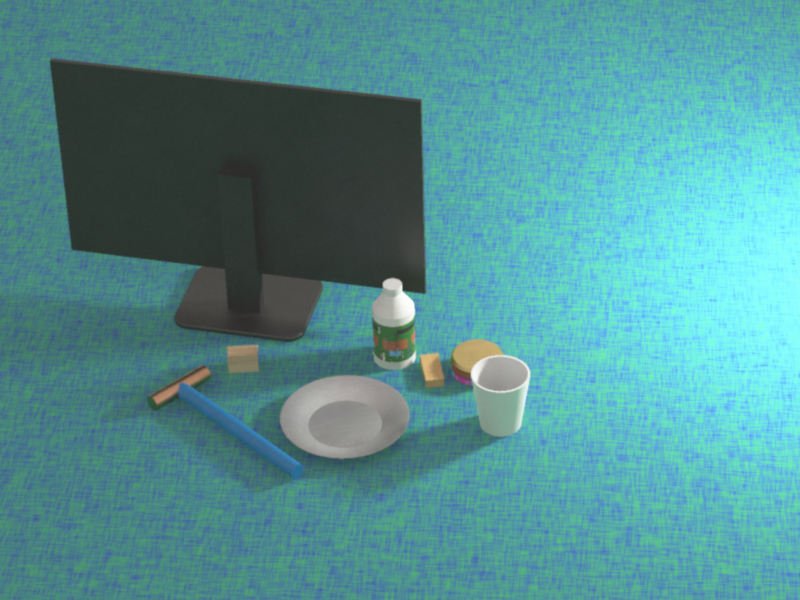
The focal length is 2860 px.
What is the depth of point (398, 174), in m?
4.49
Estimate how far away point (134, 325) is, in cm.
469.1
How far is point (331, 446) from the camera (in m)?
4.43
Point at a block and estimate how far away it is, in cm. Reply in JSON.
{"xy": [431, 370], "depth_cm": 455.6}
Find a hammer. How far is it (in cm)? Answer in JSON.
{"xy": [221, 418], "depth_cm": 446.1}
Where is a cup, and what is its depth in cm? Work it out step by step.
Pixel: (500, 393)
Opposite edges: (500, 355), (500, 435)
Apparent size = 435 - 355 = 80 px
Physical size: about 12.4 cm
Distance = focal length * physical size / apparent size = 2860 * 12.4 / 80 = 443.3 cm
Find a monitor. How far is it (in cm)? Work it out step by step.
Pixel: (243, 188)
Opposite edges: (64, 188), (424, 228)
Apparent size = sqrt((424 - 64)^2 + (228 - 188)^2) = 362 px
Physical size: about 60.1 cm
Distance = focal length * physical size / apparent size = 2860 * 60.1 / 362 = 474.8 cm
